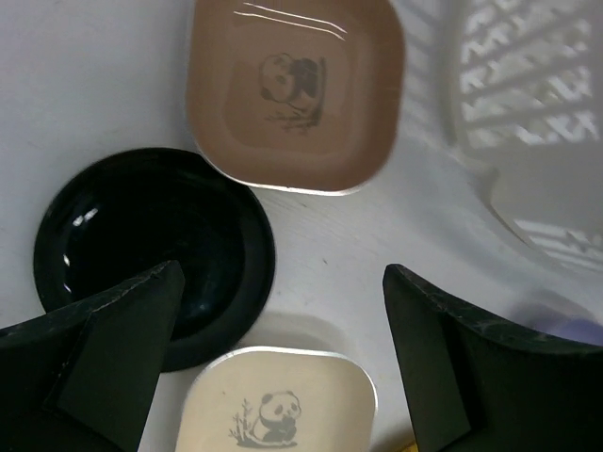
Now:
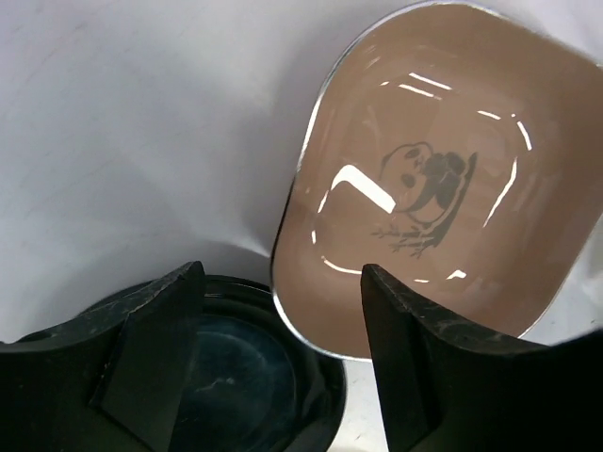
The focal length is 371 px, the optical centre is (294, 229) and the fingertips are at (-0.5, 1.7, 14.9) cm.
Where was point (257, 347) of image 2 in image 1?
[200, 212]
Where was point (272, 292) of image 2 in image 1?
[199, 151]
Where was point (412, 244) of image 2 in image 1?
[297, 125]
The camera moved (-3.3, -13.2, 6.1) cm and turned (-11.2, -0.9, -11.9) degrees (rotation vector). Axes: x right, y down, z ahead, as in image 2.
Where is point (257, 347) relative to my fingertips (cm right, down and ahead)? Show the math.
In image 1: (200, 212)
Lens distortion: small
With the camera's turn undone = (200, 212) rotated by (11.2, 0.9, 11.9) degrees = (216, 119)
Disparity in y = 119 - 347 = -228 px
Pixels from centre = 119 - 229 = -110 px
Depth = (focal length · move down - pixels from centre · move ahead) / disparity = (371 · (-13.2) - (-110) · 6.1) / (-228) = (-4897.2 - (-671)) / (-228) = -4226.2 / (-228) = 18.5 cm
Right of the camera = (x - centre x) · depth / focal length = (257 - 294) · 18.5 / 371 = -1.8 cm
Down from the camera = (y - centre y) · depth / focal length = (347 - 229) · 18.5 / 371 = 5.9 cm
Offset = (right, down, depth) - fingertips = (-1.8, 5.9, 18.5) - (-0.5, 1.7, 14.9) = (-1.3, 4.2, 3.6) cm
Between the fingers? no
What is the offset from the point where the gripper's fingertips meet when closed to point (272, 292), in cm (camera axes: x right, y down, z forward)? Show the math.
In image 1: (199, 151)
Lens distortion: small
With the camera's turn undone = (199, 151) rotated by (11.2, 0.9, 11.9) degrees = (226, 53)
Disparity in y = 53 - 292 = -239 px
Pixels from centre = 53 - 229 = -176 px
Depth = (focal length · move down - pixels from centre · move ahead) / disparity = (371 · (-13.2) - (-176) · 6.1) / (-239) = (-4897.2 - (-1073.6)) / (-239) = -3823.6 / (-239) = 16.0 cm
Right of the camera = (x - centre x) · depth / focal length = (272 - 294) · 16.0 / 371 = -0.9 cm
Down from the camera = (y - centre y) · depth / focal length = (292 - 229) · 16.0 / 371 = 2.7 cm
Offset = (right, down, depth) - fingertips = (-0.9, 2.7, 16.0) - (-0.5, 1.7, 14.9) = (-0.4, 1.0, 1.1) cm
Between the fingers? maybe
